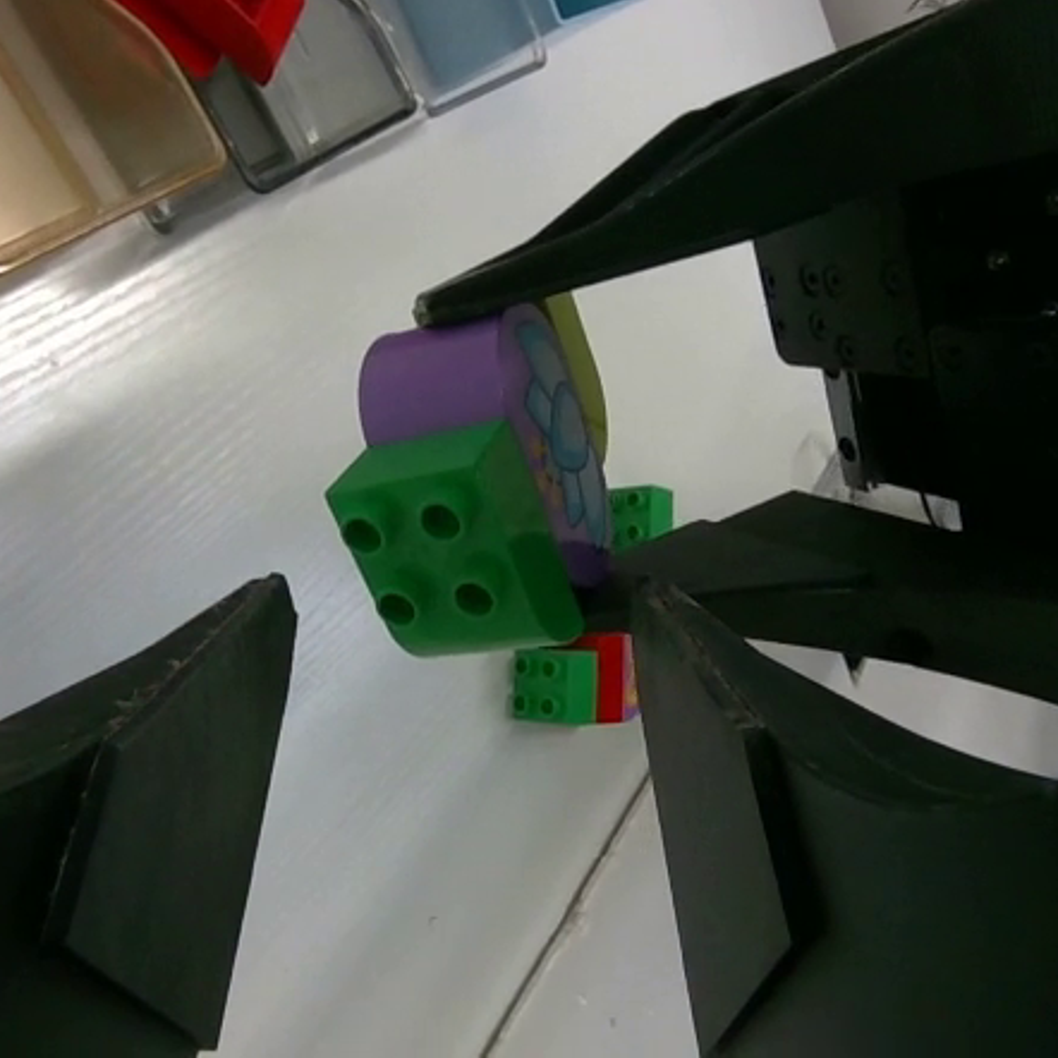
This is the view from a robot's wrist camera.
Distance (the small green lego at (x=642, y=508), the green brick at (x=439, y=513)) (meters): 0.30
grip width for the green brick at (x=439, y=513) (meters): 0.04
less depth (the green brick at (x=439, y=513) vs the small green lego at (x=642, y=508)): green brick
